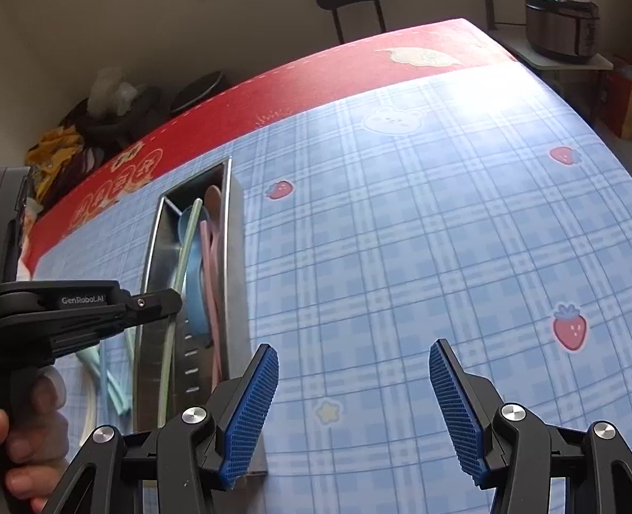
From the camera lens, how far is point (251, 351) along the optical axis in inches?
8.94

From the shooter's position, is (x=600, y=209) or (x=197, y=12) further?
(x=197, y=12)

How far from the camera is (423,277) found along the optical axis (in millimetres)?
208

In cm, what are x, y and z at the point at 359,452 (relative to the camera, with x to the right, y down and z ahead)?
(2.3, 11.3, 16.5)

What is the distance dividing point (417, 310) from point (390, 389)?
53 millimetres

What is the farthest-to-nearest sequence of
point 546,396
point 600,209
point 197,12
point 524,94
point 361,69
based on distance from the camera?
point 197,12 > point 361,69 > point 524,94 > point 600,209 > point 546,396

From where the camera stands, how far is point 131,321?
173mm

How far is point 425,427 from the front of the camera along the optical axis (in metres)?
0.16

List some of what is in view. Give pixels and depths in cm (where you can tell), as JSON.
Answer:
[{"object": "chopstick", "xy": [179, 281], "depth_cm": 23.0}, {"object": "rice cooker", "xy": [561, 22]}, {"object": "tray", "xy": [234, 291], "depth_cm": 23.5}]

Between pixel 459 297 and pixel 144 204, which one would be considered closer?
pixel 459 297

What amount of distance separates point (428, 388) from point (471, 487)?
6.6cm

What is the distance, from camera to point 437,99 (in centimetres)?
30.6

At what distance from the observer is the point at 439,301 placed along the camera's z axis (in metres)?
0.20

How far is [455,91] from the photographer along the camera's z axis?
30.5 cm

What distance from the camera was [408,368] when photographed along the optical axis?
18.1 centimetres

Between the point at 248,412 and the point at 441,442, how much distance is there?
12.4cm

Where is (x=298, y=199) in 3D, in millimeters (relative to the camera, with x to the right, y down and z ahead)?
(-16, -52, 294)

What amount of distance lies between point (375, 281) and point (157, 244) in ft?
0.68
